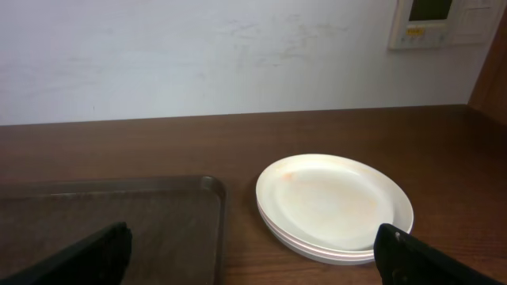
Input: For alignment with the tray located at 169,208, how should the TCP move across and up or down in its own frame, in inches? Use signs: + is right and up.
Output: [-4.4, -6.2]
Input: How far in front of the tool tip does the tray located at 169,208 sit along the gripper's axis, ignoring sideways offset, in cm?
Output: 20.7
